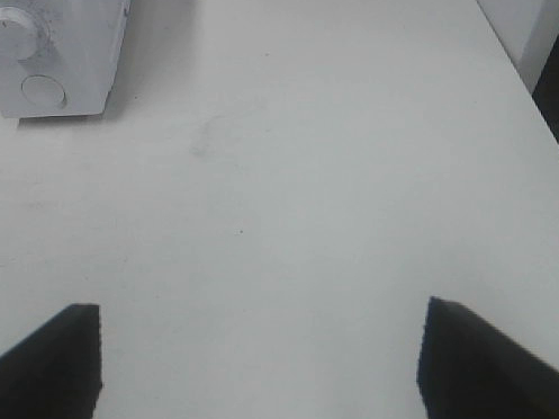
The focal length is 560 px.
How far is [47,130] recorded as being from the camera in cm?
52.2

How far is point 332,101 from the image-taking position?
1.797ft

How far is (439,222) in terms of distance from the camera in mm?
452

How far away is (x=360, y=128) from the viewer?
1.717ft

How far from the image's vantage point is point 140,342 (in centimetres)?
38.6

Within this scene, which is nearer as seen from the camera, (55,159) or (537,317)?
(537,317)

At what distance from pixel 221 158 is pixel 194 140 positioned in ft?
0.116

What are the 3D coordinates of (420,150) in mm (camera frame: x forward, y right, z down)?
(505, 125, -53)

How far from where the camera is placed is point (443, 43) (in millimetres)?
609

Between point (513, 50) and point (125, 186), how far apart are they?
420 mm

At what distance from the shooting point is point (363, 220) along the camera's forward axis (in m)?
0.453

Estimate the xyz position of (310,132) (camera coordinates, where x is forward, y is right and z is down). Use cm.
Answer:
(52.0, 2.9, -7.2)

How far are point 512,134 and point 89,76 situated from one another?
0.380 metres

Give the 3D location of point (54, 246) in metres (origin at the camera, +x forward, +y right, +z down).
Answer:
(0.438, -0.177, 0.029)

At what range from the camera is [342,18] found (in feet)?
2.100

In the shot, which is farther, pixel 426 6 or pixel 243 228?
pixel 426 6

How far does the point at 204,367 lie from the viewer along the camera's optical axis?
37.4 cm

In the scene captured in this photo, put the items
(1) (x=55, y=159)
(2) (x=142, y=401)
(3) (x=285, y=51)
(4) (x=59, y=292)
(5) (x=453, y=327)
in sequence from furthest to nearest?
1. (3) (x=285, y=51)
2. (1) (x=55, y=159)
3. (4) (x=59, y=292)
4. (2) (x=142, y=401)
5. (5) (x=453, y=327)

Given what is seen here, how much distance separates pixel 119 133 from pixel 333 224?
0.723ft

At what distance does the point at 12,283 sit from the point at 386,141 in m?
0.332

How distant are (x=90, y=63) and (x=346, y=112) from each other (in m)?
0.237

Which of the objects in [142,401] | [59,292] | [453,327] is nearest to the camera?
[453,327]

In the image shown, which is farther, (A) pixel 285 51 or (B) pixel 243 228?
(A) pixel 285 51
